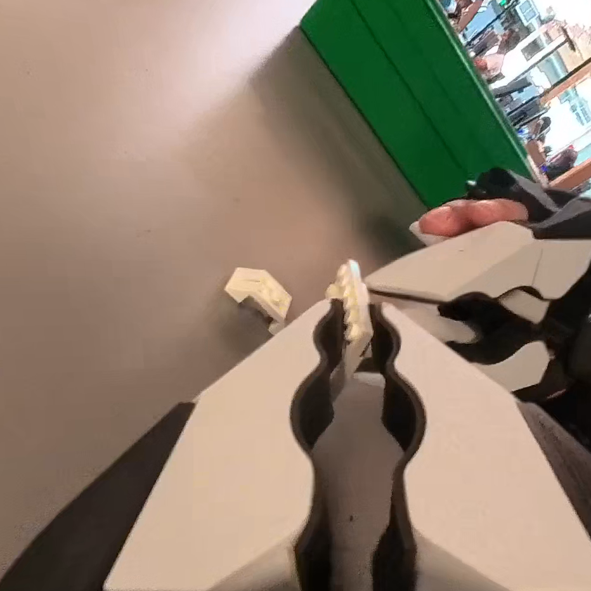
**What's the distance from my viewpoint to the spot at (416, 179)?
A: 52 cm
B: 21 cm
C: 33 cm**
A

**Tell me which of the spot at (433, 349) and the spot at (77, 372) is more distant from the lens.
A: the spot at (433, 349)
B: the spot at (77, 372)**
B

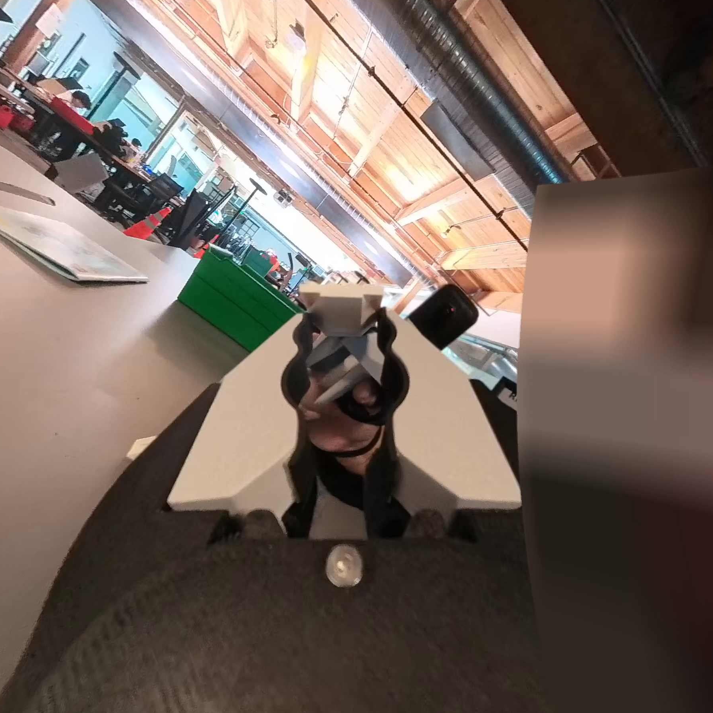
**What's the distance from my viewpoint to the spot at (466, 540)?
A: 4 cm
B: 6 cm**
B

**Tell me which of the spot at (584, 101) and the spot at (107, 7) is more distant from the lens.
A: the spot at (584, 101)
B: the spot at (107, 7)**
B

